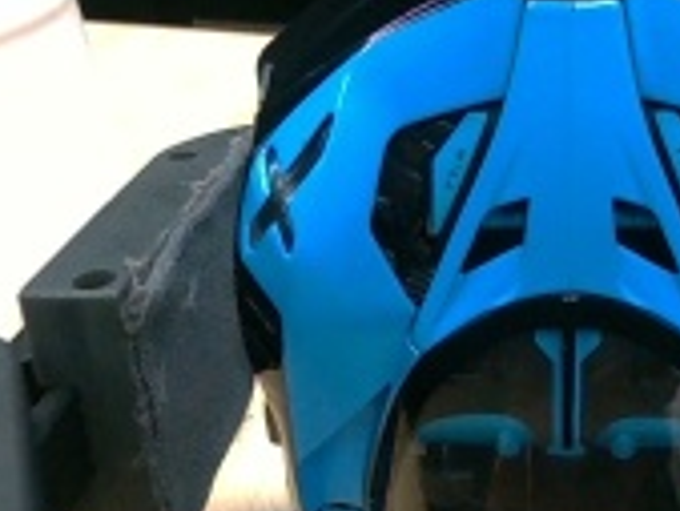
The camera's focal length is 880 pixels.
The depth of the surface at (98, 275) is 3.0 in.
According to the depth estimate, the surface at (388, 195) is 3.1 in from the camera.
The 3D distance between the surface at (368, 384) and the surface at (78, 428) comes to 1.0 in.
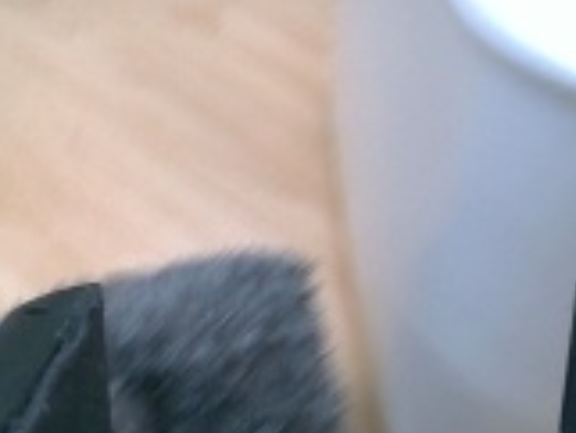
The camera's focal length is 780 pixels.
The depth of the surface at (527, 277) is 6.1 in.
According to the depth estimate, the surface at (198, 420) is 7.9 in from the camera.
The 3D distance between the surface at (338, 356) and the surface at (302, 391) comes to 2.5 in.
